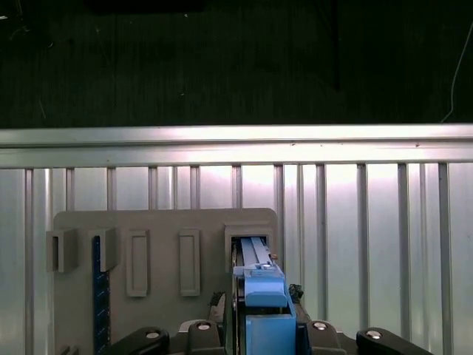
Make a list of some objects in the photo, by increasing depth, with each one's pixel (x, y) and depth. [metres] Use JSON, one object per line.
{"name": "dark blue strip", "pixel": [100, 280], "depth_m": 0.251}
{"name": "gray plastic board", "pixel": [165, 268], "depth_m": 0.266}

